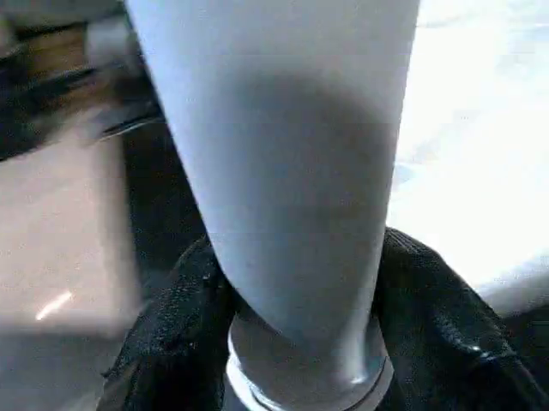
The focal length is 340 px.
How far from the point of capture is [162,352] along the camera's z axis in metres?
0.061

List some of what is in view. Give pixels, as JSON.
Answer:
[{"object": "leg", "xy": [292, 171]}]
